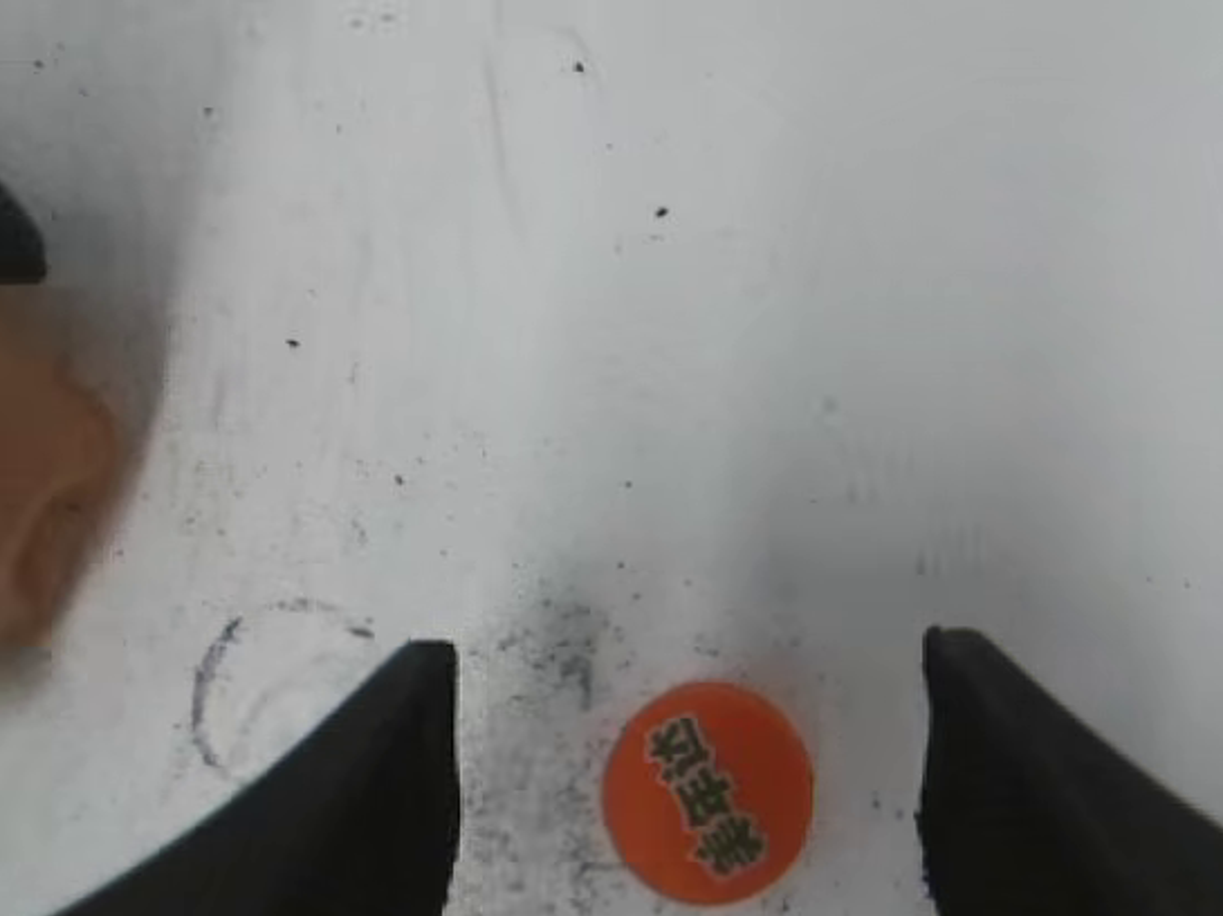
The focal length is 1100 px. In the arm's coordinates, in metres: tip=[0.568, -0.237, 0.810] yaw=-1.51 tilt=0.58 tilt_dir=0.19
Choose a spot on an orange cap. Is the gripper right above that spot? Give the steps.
Orange cap: at (710, 768)
Going straight down, the gripper lands at: (706, 716)
Gap right in the picture: about 0.001 m
Gap up in the picture: about -0.007 m
Picture right, in the arm's axes = (cos(yaw), sin(yaw)) = (cos(-1.51), sin(-1.51)) = (0.061, -0.998)
Picture up, in the arm's axes = (-sin(yaw), cos(yaw)) = (0.998, 0.061)
Move = gap right * picture right + gap up * picture up = 0.001 * (0.061, -0.998) + (-0.007) * (0.998, 0.061) = (-0.007, -0.001) m
New position = tip + move = (0.568, -0.237) + (-0.007, -0.001) = (0.561, -0.238) m
Length of the move = sqrt((-0.007)^2 + (-0.001)^2) = 0.007 m
Lined up (within 0.02 m)? 0.007 < 0.02, so yes
